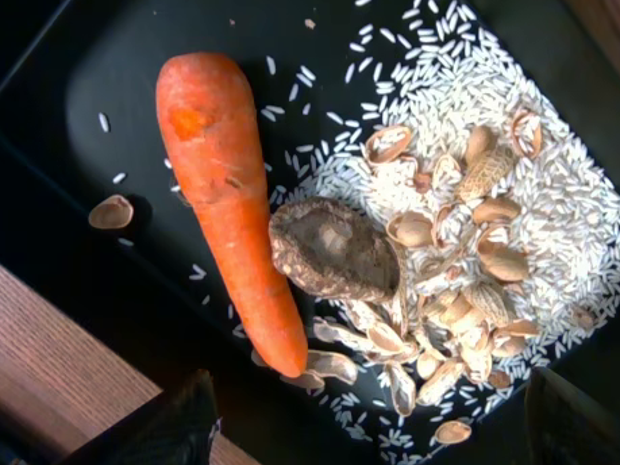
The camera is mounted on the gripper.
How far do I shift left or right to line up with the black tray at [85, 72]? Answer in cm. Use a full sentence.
In the left-right direction, the black tray at [85, 72] is displaced from the claw by 10.9 cm to the left.
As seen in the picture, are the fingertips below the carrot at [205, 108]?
Yes.
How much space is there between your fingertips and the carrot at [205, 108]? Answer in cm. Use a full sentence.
From the end effector fingertips to the carrot at [205, 108] it is 10.3 cm.
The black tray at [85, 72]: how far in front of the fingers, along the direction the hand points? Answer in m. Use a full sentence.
The along-axis distance from the fingertips to the black tray at [85, 72] works out to 0.105 m.
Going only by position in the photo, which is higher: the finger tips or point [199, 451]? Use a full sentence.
In the photo, the finger tips appear higher than point [199, 451].
